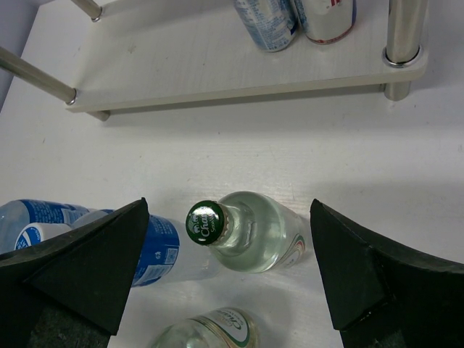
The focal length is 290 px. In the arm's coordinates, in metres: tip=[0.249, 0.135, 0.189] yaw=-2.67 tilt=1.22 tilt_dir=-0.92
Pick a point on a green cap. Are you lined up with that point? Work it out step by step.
Green cap: pixel (206, 222)
Spot straight below the gripper: (272, 223)
Gap right in the picture ≈ -0.022 m
Gap up in the picture ≈ -0.005 m
Picture right, in the arm's axes = (cos(yaw), sin(yaw)) = (cos(-2.67), sin(-2.67)) = (-0.891, -0.454)
Picture up, in the arm's axes = (-sin(yaw), cos(yaw)) = (0.454, -0.891)
Move = gap right × picture right + gap up × picture up = -0.022 × (-0.891, -0.454) + (-0.005) × (0.454, -0.891) = (0.017, 0.014) m
Goal = tip + move = (0.249, 0.135) + (0.017, 0.014) = (0.266, 0.149) m
Length of the move = √(0.017² + 0.014²) = 0.022 m
Lined up (within 0.02 m)? 0.022 ≥ 0.02, so no
